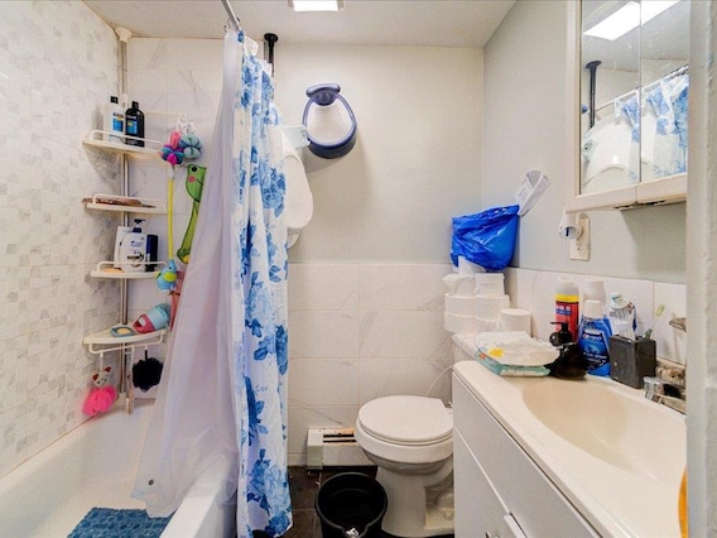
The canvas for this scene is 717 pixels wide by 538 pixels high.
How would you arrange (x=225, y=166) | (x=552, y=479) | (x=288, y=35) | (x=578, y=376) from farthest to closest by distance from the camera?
1. (x=288, y=35)
2. (x=225, y=166)
3. (x=578, y=376)
4. (x=552, y=479)

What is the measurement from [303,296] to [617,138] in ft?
4.46

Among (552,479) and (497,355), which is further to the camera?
(497,355)

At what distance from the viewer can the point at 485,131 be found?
70.1 inches

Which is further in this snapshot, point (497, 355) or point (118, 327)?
point (118, 327)

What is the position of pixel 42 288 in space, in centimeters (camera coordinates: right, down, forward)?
(-121, 7, 118)

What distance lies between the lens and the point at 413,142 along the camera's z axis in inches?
70.0

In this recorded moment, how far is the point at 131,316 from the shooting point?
5.33ft

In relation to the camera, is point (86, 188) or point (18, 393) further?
point (86, 188)

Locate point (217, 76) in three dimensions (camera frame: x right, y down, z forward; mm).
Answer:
(-743, -1009, 1674)

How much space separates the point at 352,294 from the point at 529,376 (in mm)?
1015

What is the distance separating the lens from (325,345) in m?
1.72

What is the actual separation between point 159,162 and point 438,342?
1.74 metres

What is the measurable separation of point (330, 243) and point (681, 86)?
1.34 metres

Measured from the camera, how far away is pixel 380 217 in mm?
1766

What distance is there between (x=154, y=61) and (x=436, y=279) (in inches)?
73.5

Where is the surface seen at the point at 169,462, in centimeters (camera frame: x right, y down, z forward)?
(-62, 63, 103)

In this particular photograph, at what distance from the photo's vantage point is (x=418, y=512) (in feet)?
4.28

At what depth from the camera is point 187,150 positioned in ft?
5.10

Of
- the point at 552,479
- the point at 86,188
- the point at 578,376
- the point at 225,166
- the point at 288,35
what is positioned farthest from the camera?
the point at 288,35

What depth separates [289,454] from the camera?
170 cm

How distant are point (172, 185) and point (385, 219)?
3.64 feet

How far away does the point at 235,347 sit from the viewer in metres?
0.98
